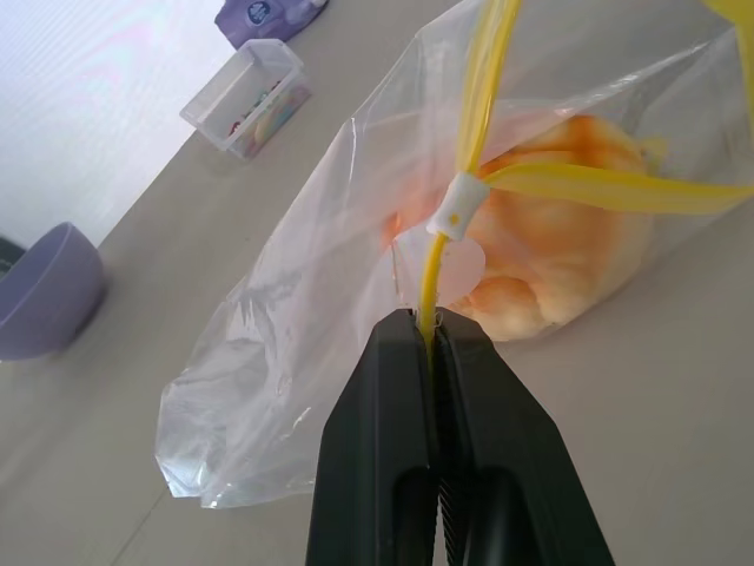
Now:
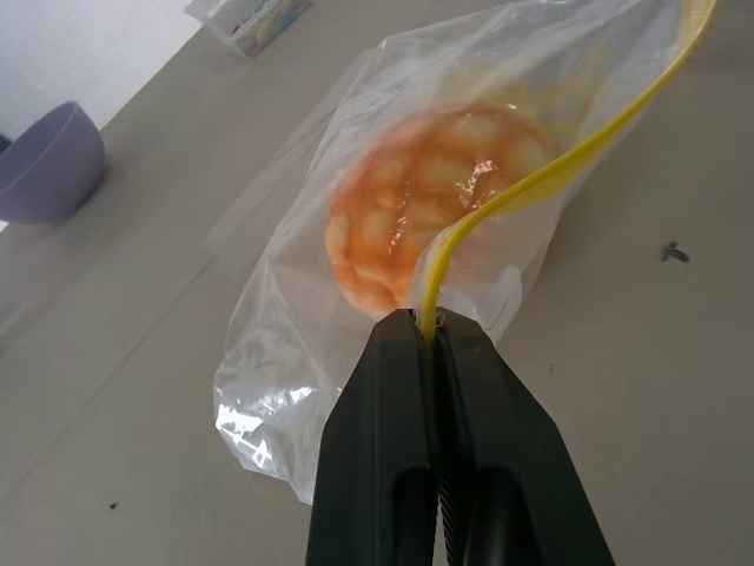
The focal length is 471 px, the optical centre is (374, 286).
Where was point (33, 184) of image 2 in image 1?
[27, 318]
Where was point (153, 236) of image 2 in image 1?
[148, 379]
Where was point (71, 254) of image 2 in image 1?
[67, 393]
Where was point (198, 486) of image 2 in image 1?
out of view
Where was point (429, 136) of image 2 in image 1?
hidden
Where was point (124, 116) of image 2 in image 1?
[127, 224]
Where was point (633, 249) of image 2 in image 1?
out of view
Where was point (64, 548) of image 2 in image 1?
out of view
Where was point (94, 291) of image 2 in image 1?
[86, 449]
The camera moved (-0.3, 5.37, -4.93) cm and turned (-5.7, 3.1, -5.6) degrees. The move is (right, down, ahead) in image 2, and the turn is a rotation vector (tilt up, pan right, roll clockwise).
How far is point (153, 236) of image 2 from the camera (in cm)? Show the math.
In image 1: (148, 379)
Lens distortion: small
Corrected for the turn = (148, 379) rotated by (5.7, -3.1, 5.6) degrees = (113, 309)
Parallax in y = 309 - 236 = 73 px
Pixels from centre = 309 - 286 = 23 px
Depth = (focal length · move down - pixels from centre · move ahead) / parallax = (471 · 5.37 - 23 · (-4.93)) / 73 = (2529.27 - (-113.39)) / 73 = 2642.66 / 73 = 36.2 cm
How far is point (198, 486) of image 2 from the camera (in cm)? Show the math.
In image 1: out of view, so can't triangulate
Estimated depth ≈ 19.1 cm
